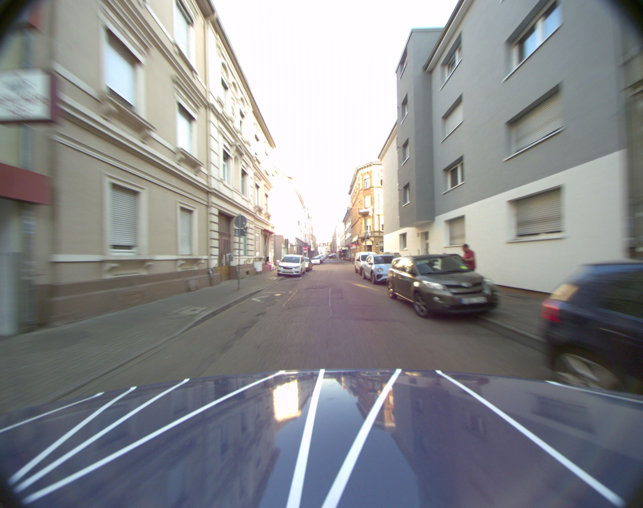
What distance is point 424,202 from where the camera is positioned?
12399mm

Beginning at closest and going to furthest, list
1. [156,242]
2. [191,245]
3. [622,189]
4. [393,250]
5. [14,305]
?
1. [14,305]
2. [622,189]
3. [156,242]
4. [191,245]
5. [393,250]

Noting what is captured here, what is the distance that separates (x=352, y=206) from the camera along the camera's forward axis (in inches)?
2116

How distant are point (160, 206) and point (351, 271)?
54.9ft

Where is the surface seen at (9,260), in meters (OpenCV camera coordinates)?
(-5.83, 0.08, 4.20)

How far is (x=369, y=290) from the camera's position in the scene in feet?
34.0

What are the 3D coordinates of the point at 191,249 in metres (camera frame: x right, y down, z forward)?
(-5.71, -0.28, 9.82)

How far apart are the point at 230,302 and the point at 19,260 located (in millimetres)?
4694

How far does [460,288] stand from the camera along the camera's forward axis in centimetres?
499

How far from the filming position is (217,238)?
11.6 m

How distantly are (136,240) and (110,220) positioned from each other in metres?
0.91

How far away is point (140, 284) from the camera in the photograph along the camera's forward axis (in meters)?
6.93

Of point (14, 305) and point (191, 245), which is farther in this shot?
point (191, 245)

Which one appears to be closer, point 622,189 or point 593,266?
point 622,189

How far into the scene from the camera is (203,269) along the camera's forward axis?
10607mm

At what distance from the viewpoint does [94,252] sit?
562cm

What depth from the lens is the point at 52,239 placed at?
15.7ft

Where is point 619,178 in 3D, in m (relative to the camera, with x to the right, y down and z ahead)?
(6.07, -1.59, 4.62)

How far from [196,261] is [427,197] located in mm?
12008

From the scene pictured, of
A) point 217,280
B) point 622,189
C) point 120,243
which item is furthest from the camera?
point 217,280

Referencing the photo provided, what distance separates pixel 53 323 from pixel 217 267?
7.66 meters

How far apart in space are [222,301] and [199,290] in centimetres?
249
